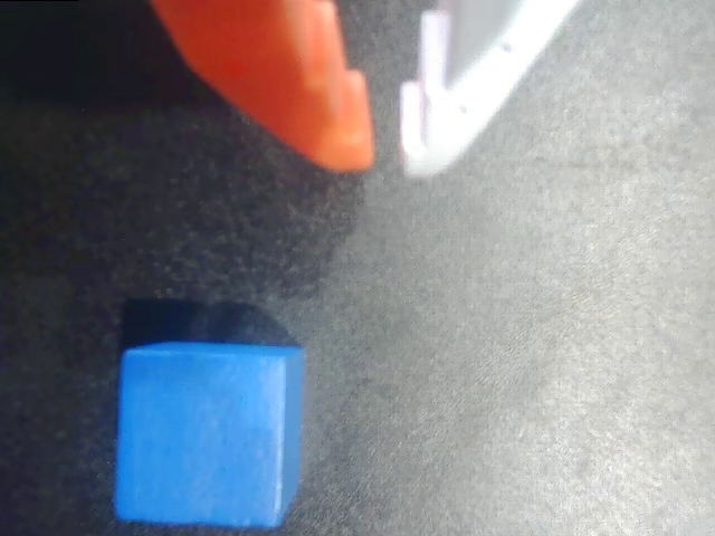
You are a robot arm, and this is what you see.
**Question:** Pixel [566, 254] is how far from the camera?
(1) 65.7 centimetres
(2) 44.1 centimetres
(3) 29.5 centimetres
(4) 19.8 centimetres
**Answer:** 4

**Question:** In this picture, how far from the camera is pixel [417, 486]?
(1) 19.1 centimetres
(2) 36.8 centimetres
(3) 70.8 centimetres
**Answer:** 1

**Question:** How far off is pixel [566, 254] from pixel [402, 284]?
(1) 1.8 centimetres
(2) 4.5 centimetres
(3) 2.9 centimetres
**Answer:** 2

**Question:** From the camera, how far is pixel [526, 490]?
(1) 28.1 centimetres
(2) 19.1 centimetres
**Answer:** 2

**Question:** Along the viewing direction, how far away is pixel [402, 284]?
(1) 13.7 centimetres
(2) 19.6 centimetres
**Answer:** 2

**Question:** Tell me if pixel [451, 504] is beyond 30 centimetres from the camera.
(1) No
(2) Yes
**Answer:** 1

